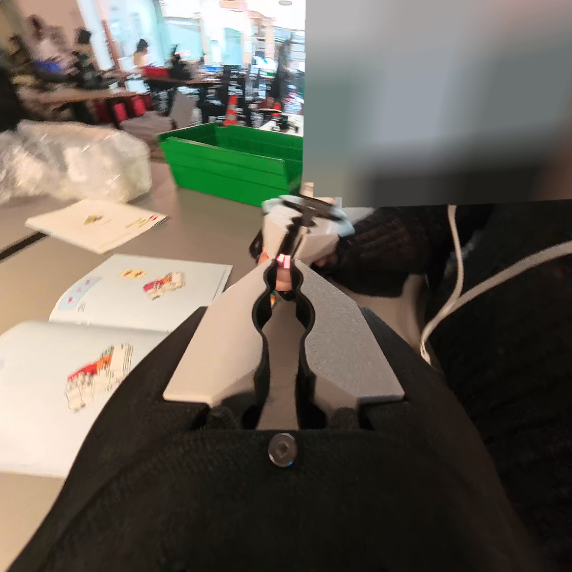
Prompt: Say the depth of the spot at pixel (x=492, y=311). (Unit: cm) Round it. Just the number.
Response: 17

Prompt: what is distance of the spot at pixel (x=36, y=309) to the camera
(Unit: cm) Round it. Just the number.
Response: 26

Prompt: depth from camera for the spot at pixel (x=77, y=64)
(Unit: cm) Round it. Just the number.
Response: 235

